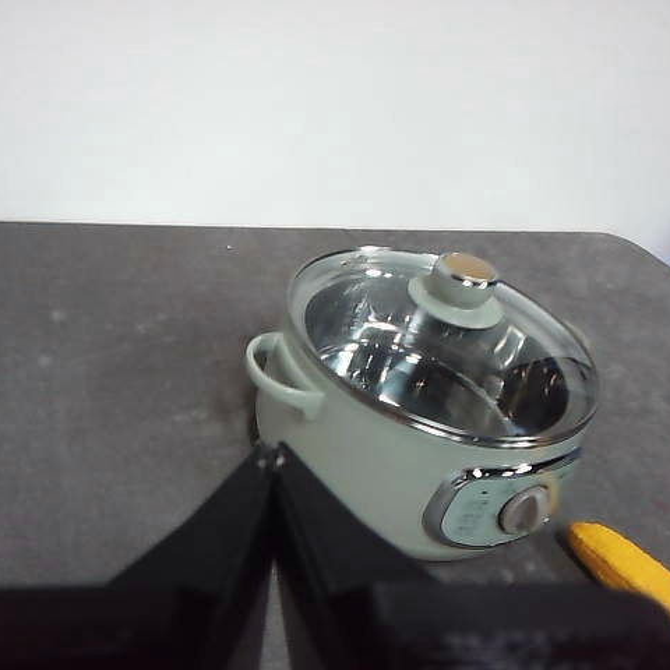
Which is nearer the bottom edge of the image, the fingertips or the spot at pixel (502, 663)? The spot at pixel (502, 663).
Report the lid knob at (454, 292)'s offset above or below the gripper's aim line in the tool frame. 5.4 cm down.
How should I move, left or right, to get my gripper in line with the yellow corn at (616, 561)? Right.
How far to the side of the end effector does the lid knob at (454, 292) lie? 12.7 cm right.
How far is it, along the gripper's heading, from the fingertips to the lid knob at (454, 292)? 30.8 cm.
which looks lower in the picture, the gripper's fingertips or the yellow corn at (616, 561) The yellow corn at (616, 561).
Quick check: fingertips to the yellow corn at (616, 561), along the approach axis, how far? 27.0 cm.
